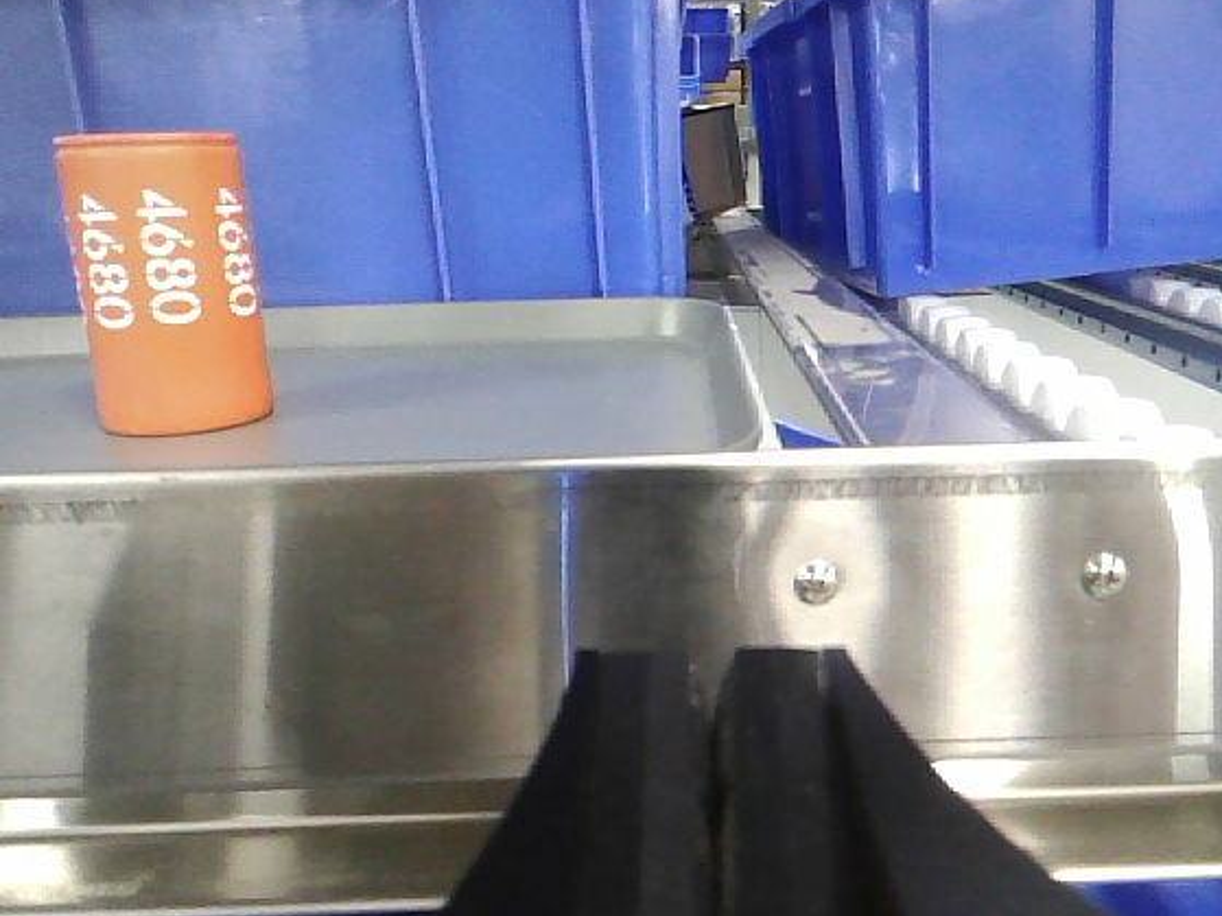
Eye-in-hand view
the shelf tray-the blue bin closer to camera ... the shelf tray
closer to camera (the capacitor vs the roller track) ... the capacitor
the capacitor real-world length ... 3.2 inches
